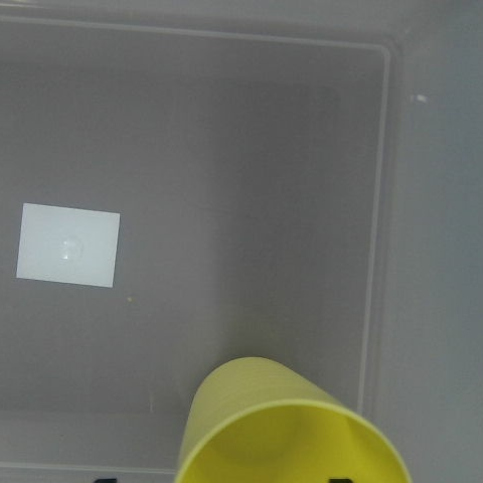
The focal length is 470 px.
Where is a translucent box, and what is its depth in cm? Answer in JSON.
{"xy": [430, 252], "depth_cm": 22.5}
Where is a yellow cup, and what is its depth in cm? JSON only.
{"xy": [290, 429], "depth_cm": 21.9}
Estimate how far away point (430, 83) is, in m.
0.221
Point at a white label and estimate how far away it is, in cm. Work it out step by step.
Location: (66, 246)
Edges: (19, 240), (116, 250)
Size in pixels = sqrt((116 - 19)^2 + (250 - 240)^2) = 98 px
Real size: about 4.5 cm
Depth = focal length * real size / size in pixels = 470 * 4.5 / 98 = 21.6 cm
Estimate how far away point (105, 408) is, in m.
0.223
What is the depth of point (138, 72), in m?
0.217
